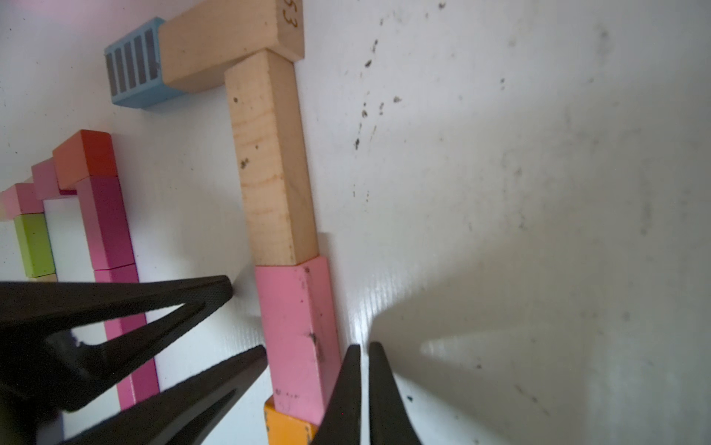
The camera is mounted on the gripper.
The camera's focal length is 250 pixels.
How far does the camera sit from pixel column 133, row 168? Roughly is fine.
It's 17 cm away.
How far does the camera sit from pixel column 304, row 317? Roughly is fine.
It's 10 cm away.
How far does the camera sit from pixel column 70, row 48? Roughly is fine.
It's 19 cm away.
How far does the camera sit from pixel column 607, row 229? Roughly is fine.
It's 7 cm away.
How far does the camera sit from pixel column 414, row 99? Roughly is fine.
It's 8 cm away.
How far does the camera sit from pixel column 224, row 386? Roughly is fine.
It's 9 cm away.
